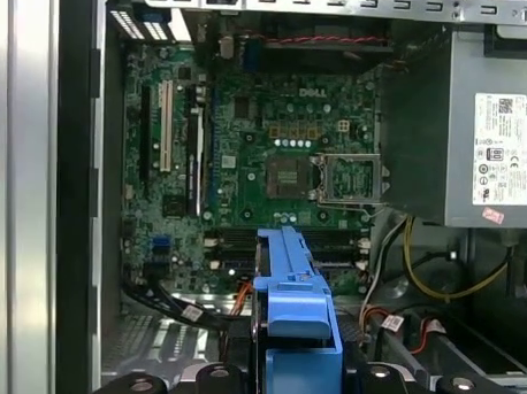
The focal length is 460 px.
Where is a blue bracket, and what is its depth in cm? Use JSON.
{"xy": [304, 365], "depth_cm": 12.7}
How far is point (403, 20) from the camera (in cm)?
29.9
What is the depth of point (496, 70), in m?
0.316
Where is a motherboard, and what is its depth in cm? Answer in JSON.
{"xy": [235, 149], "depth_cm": 44.7}
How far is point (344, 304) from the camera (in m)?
0.462
